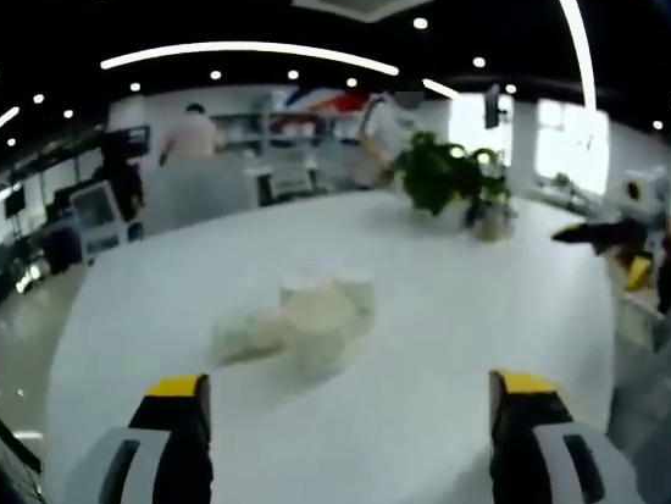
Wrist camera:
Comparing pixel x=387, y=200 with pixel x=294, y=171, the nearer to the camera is pixel x=387, y=200.
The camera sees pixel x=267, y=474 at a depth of 16cm.
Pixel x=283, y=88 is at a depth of 467cm.
